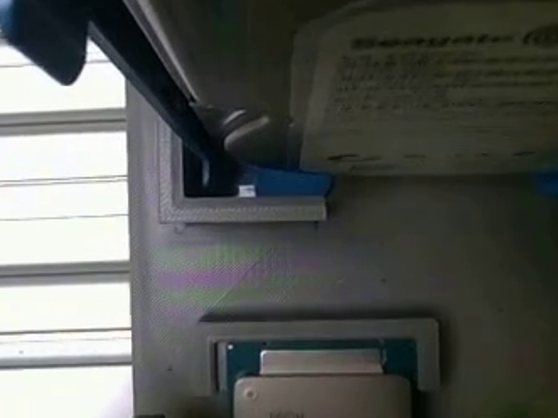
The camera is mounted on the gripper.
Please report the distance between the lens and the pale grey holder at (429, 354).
Its depth is about 156 millimetres.
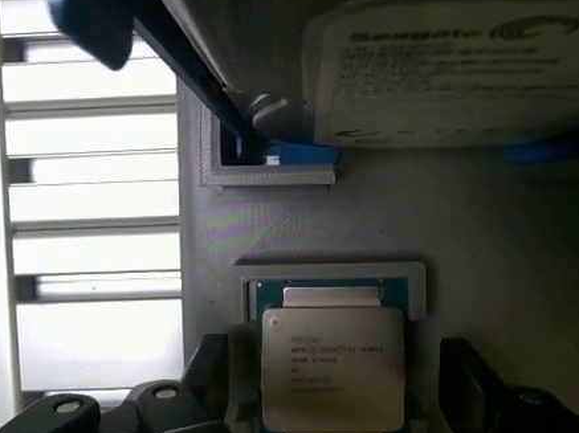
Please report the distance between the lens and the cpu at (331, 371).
Its depth is about 153 millimetres.
